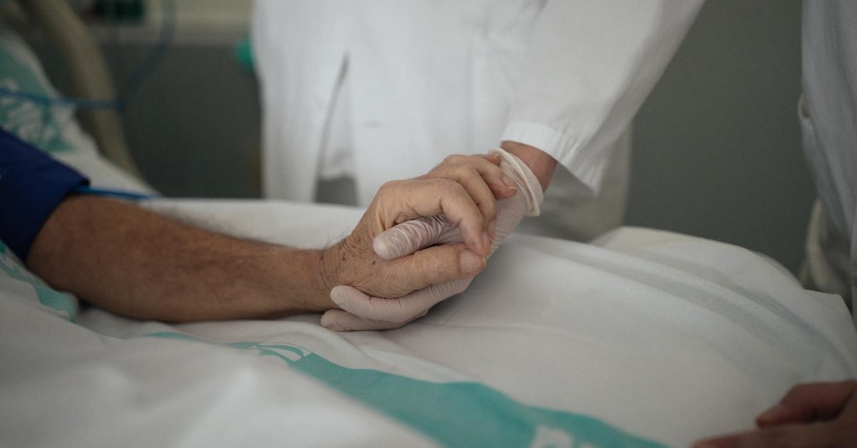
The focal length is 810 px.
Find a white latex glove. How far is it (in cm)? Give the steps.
Location: (421, 239)
Edges: (330, 328), (534, 175)
Apparent span = √((534 − 330)² + (328 − 175)²) = 255 px
Actual span ≈ 20.0 cm
Depth = focal length × actual span / apparent span = 810 × 20.0 / 255 = 63.5 cm
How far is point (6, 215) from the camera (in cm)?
75.7
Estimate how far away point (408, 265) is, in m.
0.605
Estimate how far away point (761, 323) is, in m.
0.587
